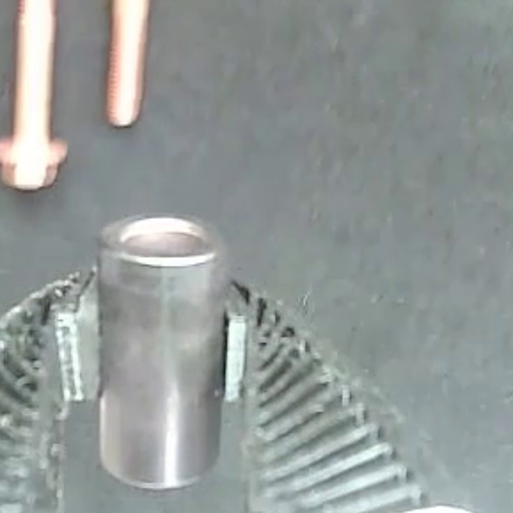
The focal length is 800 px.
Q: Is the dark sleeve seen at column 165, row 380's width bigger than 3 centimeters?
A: no
